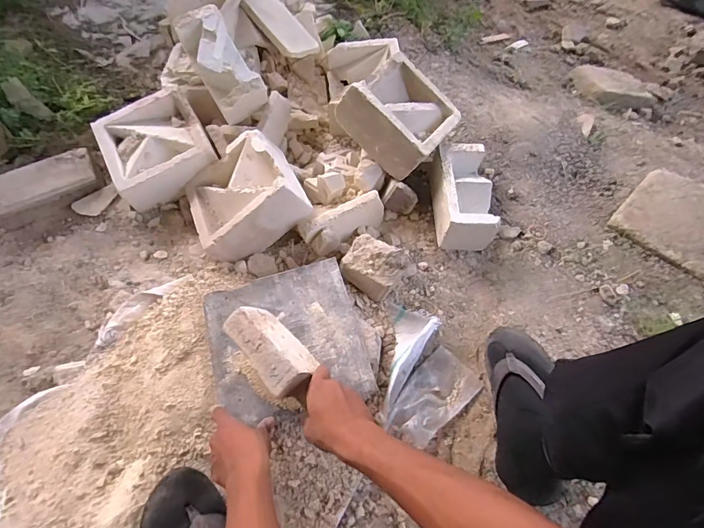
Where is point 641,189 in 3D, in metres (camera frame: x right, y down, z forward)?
(0.607, -0.157, 0.880)

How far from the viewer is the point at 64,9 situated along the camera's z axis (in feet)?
4.202

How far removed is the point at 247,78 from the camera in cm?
84.9

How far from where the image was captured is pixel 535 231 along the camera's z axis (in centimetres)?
87.1

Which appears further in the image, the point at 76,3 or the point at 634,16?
the point at 634,16

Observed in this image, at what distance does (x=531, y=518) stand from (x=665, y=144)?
3.494 ft

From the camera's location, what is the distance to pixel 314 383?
1.868ft

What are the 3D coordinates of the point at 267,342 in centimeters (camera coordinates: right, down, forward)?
(-11.8, 10.8, 58.2)

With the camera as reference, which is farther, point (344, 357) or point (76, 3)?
point (76, 3)

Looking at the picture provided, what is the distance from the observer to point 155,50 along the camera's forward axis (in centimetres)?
119.1

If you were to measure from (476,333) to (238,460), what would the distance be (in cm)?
47.6

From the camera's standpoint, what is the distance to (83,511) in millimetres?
588

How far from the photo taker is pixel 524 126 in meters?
1.007

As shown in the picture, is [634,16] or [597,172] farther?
[634,16]

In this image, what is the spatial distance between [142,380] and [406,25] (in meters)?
1.122

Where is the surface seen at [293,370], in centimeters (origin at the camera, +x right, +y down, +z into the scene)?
(-7.9, 14.4, 56.3)

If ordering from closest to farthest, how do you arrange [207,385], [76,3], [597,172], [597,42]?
[207,385] → [597,172] → [76,3] → [597,42]

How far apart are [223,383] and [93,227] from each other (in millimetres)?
496

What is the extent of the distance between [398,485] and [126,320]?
578 mm

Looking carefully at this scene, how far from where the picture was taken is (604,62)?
149.6 cm

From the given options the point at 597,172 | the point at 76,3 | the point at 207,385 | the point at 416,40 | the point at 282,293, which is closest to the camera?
the point at 207,385

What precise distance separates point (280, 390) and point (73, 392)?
39.4cm

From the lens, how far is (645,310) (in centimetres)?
78.8
